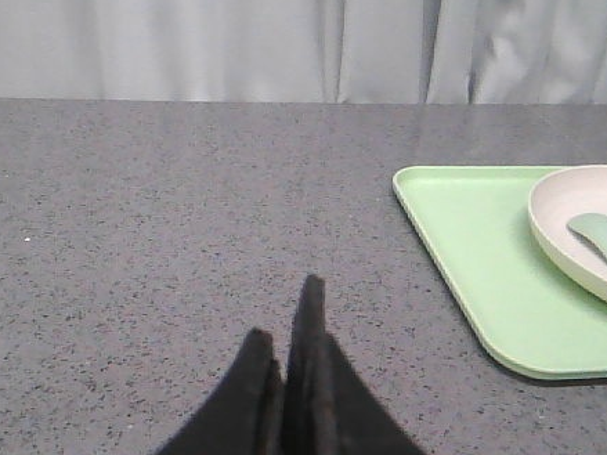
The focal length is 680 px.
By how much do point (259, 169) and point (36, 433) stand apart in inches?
13.07

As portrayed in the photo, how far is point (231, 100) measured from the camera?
762 millimetres

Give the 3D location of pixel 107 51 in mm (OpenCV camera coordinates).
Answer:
(-205, -183, 708)

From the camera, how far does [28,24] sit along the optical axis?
678 millimetres

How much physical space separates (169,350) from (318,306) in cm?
29.6

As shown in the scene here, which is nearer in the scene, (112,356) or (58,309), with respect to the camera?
(112,356)

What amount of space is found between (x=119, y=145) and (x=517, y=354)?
40.6cm

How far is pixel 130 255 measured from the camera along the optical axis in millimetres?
484

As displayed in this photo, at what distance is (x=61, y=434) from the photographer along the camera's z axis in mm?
344

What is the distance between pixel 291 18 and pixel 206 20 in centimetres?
9.0

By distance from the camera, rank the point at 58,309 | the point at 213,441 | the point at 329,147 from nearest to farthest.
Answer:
1. the point at 213,441
2. the point at 58,309
3. the point at 329,147

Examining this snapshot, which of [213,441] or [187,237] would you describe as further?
[187,237]

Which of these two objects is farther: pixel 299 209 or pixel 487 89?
pixel 487 89

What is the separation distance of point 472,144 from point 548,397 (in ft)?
1.21

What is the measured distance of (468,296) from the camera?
469 millimetres

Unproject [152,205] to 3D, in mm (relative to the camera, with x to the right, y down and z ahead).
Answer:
(-122, -18, 548)

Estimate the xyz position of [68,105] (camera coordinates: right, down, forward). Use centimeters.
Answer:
(-24.6, -12.7, 70.9)

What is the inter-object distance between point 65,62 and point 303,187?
0.994ft

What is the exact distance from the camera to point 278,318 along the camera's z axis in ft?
1.43

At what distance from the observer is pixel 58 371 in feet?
1.25

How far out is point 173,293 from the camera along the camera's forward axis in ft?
1.48

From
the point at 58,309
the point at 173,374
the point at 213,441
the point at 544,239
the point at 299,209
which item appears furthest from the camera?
the point at 299,209

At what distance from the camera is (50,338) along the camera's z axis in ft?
1.32
